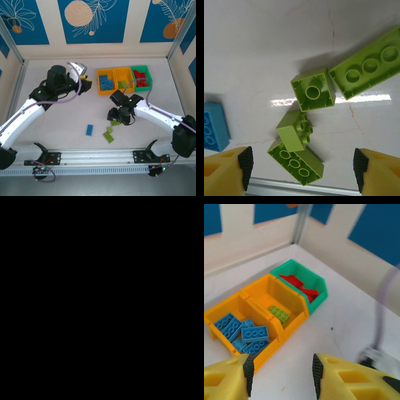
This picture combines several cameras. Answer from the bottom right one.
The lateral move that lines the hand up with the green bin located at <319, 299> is 12 cm right.
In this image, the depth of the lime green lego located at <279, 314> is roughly 49 cm.
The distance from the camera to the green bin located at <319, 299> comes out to 52 cm.
